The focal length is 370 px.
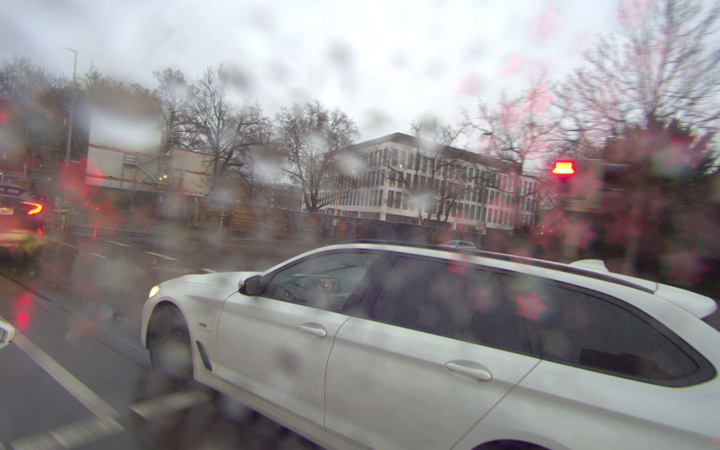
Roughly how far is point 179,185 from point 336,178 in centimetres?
2755

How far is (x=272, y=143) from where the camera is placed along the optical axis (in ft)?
89.8

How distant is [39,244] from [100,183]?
35712 mm

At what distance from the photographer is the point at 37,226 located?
7.47 metres

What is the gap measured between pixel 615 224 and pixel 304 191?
160ft

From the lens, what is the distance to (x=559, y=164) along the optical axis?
6070 mm

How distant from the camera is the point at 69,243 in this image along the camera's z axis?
24.8 feet

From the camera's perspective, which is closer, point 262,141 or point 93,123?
point 262,141

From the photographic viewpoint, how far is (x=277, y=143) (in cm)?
2746

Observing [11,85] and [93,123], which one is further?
[11,85]

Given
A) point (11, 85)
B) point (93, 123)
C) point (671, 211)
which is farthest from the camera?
point (11, 85)

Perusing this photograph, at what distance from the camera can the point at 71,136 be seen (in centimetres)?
1966

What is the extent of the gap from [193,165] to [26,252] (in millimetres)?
49180

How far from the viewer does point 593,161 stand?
19.4 ft

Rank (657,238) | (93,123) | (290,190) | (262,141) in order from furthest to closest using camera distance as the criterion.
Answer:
(290,190), (93,123), (262,141), (657,238)

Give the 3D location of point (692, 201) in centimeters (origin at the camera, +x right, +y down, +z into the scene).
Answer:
(1755, -169, 1961)

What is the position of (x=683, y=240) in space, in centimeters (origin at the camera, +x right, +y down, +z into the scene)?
(1568, 24, 1802)

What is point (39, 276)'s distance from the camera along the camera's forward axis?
7.37m

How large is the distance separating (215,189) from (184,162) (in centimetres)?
2995

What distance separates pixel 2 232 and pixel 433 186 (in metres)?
34.0

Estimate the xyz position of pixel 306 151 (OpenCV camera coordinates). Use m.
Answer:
(-7.67, -11.17, 51.56)

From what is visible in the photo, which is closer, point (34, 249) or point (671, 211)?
point (34, 249)

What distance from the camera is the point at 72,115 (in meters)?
19.3
